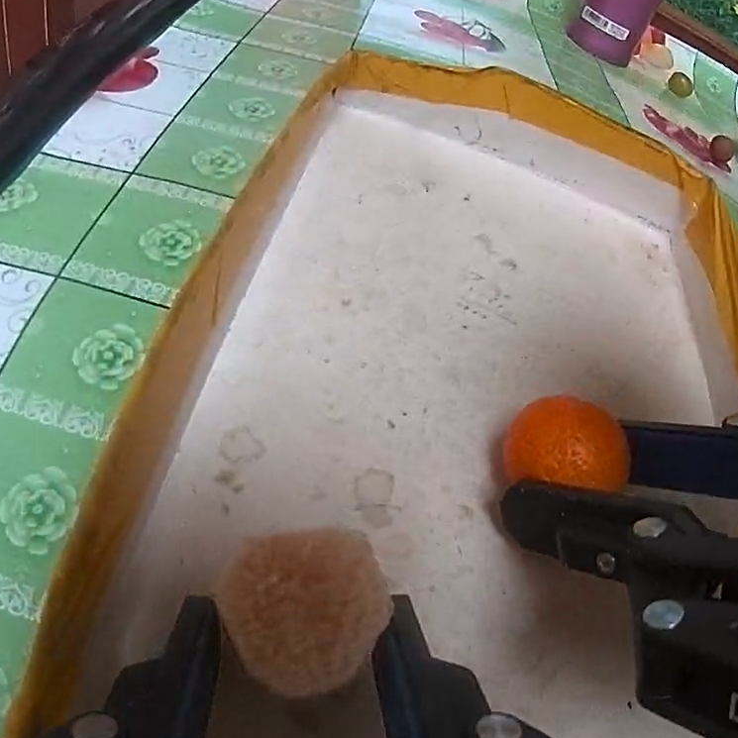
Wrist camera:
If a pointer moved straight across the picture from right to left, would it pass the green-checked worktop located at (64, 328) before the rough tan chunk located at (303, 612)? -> no
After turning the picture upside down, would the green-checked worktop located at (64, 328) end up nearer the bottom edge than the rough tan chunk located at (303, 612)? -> yes
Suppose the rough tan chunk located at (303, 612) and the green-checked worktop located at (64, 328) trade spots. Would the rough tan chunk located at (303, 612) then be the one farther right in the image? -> no
